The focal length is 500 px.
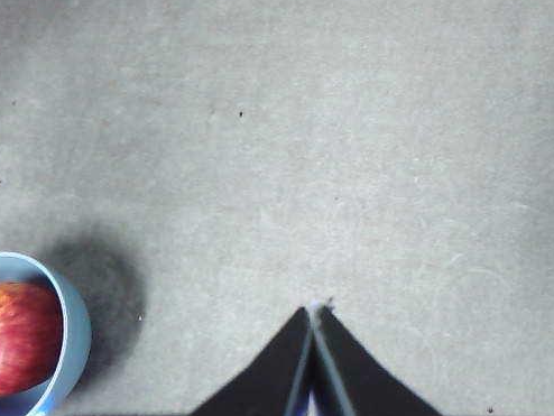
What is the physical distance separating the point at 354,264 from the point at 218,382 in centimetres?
12.5

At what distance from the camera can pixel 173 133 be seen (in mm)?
415

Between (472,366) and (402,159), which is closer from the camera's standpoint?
(472,366)

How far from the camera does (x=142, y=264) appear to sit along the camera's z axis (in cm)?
39.3

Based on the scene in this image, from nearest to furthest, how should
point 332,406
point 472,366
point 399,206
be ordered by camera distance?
point 332,406, point 472,366, point 399,206

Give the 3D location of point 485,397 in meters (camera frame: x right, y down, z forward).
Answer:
(0.126, 0.115, 0.297)

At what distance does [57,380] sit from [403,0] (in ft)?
1.170

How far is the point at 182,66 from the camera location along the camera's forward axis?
42.9cm

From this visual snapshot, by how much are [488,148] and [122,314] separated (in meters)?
0.289

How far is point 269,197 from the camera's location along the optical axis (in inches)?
14.76

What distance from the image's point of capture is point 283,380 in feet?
0.294

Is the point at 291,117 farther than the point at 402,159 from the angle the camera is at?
Yes

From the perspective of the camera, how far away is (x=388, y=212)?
1.129 feet

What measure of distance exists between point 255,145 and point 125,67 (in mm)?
144

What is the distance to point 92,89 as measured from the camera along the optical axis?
0.451 metres

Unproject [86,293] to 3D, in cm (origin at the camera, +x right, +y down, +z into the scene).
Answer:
(-14.5, 6.6, 40.1)

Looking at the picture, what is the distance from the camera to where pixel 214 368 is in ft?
1.160

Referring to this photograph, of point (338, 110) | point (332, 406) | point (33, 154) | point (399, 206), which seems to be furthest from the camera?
point (33, 154)

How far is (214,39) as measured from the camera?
42.6cm

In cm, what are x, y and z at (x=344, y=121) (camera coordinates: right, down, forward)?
(5.0, -6.4, 37.2)

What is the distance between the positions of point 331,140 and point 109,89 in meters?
0.203

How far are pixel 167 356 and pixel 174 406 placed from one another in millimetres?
35

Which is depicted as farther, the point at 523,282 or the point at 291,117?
the point at 291,117
